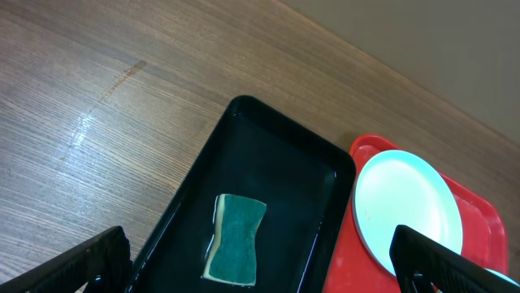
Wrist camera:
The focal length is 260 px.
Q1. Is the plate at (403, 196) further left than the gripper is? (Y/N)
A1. N.

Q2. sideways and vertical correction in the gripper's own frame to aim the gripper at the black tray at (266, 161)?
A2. Right 0.8 cm, down 9.9 cm.

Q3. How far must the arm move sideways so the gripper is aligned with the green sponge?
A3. Left 3.0 cm.

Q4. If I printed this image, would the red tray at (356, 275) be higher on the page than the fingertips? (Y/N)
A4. N.

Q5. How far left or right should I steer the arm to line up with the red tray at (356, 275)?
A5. Right 12.4 cm.

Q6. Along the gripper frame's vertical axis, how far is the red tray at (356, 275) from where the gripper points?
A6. Down 22.4 cm.

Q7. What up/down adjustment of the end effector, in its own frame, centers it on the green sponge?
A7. Down 15.8 cm.

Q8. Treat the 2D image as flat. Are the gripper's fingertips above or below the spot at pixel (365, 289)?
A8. Above.

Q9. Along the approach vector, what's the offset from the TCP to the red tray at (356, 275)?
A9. ~15.9 cm.

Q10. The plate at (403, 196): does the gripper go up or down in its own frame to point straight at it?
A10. Down.

